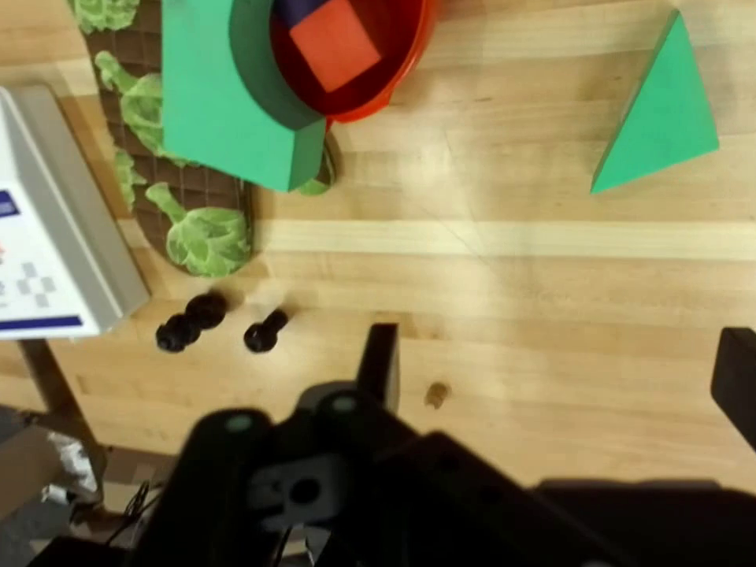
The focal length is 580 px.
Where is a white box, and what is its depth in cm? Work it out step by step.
Position in the image: (24, 221)
Edges: (43, 86), (48, 337)
Size in pixels = √((48 − 43)² + (337 − 86)²) = 251 px
Physical size ≈ 21.1 cm
Depth = focal length × physical size / size in pixels = 580 × 21.1 / 251 = 48.8 cm
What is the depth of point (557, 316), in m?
0.431
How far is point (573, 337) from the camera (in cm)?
43.5
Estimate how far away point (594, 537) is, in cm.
7.4
